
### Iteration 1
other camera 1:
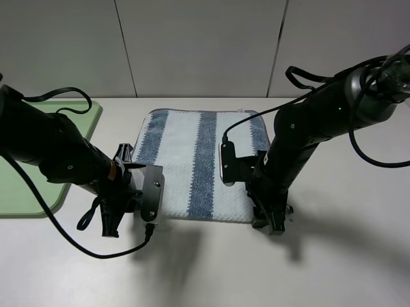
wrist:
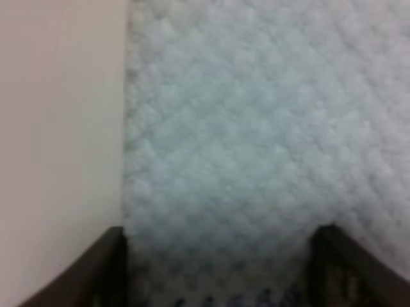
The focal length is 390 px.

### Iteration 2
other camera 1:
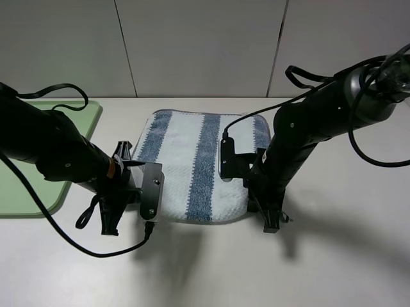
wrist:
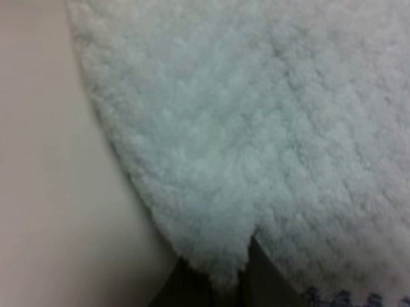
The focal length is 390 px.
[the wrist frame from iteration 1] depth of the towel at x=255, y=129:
0.101 metres.
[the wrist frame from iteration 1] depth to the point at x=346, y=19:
0.095 metres.
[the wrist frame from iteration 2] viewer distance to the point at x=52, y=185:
0.114 metres.
